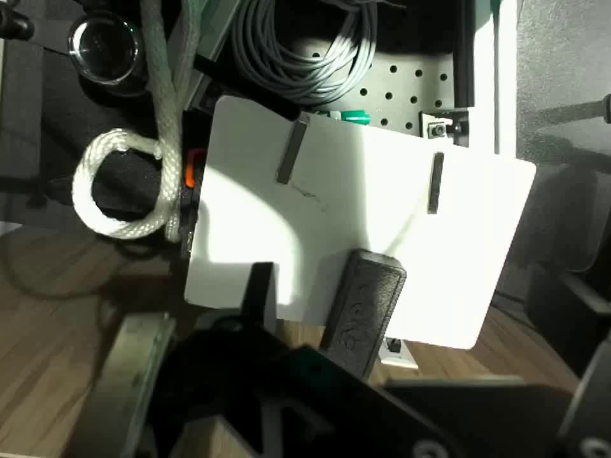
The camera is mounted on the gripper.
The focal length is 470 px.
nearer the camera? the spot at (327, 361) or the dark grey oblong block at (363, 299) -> the spot at (327, 361)
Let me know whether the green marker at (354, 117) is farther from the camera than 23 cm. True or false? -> true
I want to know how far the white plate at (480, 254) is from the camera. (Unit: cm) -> 45.7 cm
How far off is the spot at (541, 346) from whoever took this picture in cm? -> 126.5 cm
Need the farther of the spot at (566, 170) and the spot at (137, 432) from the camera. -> the spot at (566, 170)
